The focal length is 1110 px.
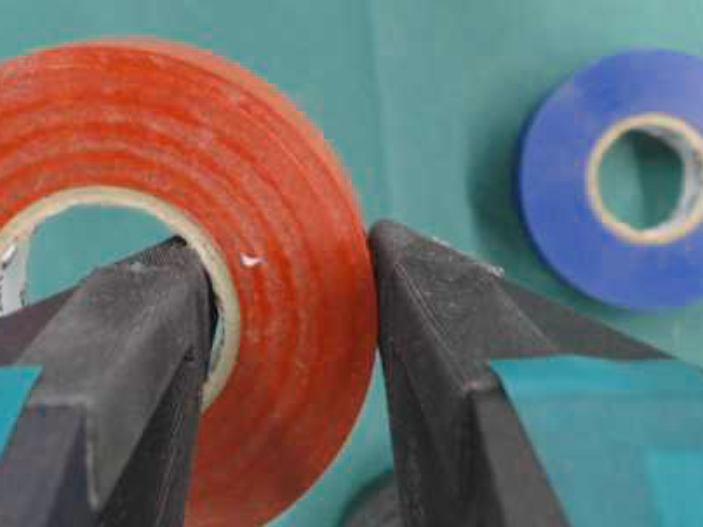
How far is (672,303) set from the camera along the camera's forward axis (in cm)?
33.1

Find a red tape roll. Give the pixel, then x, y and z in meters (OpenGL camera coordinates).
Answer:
[89, 119], at (-0.033, 0.018, -0.136)

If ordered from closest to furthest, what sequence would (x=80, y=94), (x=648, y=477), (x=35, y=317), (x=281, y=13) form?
(x=648, y=477) < (x=35, y=317) < (x=80, y=94) < (x=281, y=13)

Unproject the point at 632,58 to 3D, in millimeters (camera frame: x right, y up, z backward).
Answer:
(82, 60, -329)

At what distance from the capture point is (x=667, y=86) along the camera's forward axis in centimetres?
32.9

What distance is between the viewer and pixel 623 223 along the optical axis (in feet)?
1.135

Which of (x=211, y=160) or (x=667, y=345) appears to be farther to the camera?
(x=667, y=345)

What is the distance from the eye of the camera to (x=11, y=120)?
0.444 ft

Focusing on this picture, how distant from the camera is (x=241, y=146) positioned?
138 millimetres

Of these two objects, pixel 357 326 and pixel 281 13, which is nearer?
pixel 357 326

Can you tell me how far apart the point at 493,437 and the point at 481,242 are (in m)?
0.264

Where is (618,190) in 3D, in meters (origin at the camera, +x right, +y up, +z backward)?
(0.082, 0.023, -0.346)

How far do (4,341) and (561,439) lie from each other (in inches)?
2.15

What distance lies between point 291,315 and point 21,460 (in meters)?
0.069

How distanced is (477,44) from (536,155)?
42 millimetres

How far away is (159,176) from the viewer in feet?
0.453

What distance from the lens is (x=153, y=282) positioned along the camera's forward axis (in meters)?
0.125

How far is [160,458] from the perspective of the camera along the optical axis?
0.122 metres
